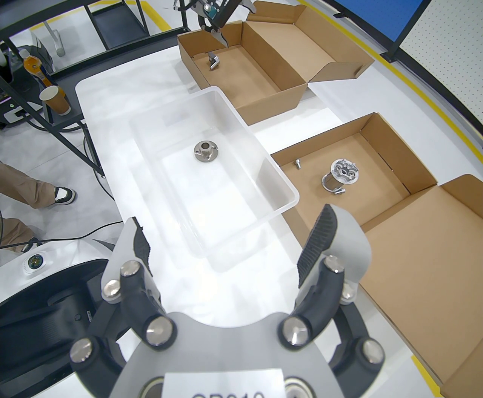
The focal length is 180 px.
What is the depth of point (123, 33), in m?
1.276
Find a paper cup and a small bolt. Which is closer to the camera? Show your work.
Paper cup: at (57, 99), depth: about 62.0 cm
Small bolt: at (298, 163), depth: about 42.0 cm
Depths: 42.0 < 62.0
Closer to the camera: small bolt
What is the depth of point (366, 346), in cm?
6.1
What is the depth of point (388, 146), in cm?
42.3
